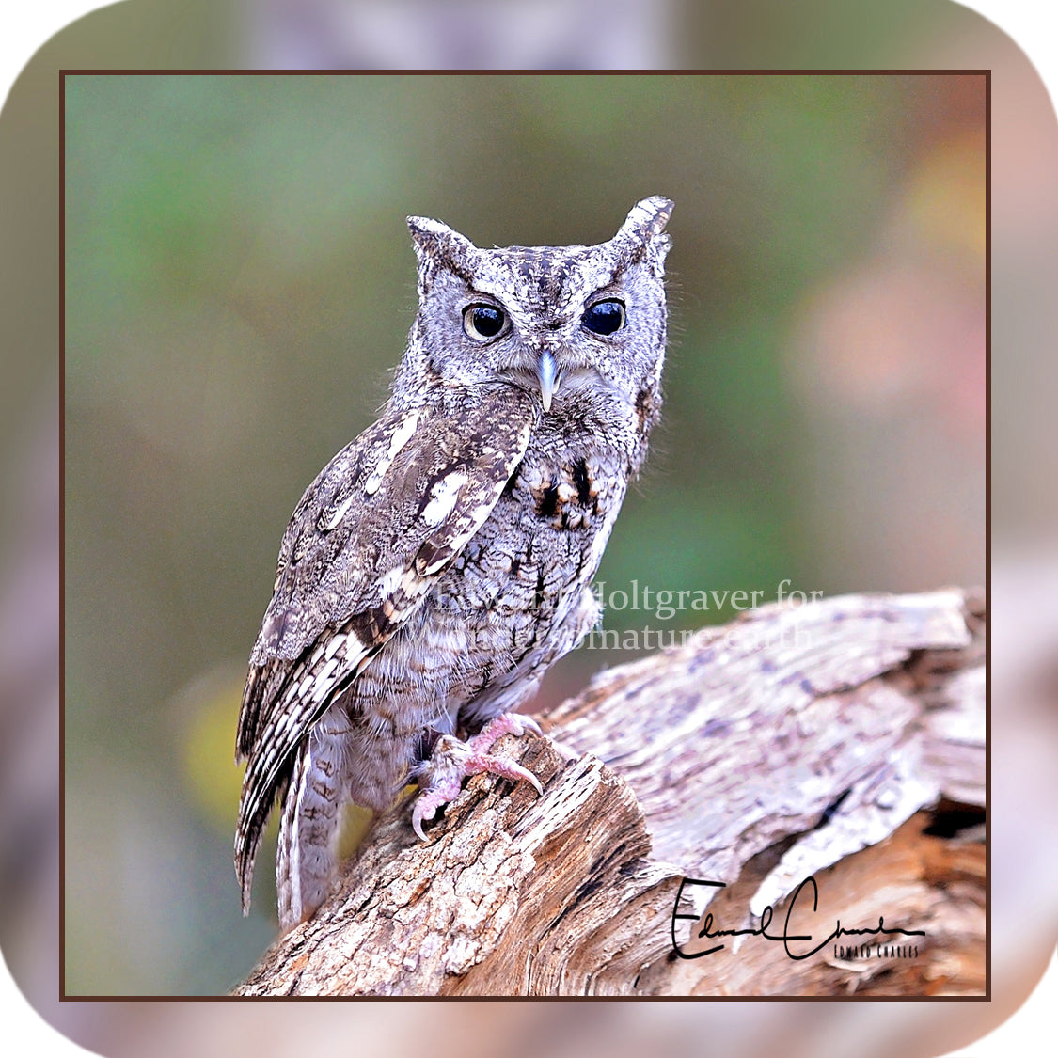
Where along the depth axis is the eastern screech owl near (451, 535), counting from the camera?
0.281 metres
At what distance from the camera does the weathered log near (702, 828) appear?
0.319 metres
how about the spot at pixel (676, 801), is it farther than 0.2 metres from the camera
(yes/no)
Yes
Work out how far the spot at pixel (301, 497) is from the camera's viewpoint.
0.303 metres
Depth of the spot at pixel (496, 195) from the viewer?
0.297 metres
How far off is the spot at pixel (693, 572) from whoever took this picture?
0.312 metres
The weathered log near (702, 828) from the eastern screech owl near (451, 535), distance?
0.110 metres
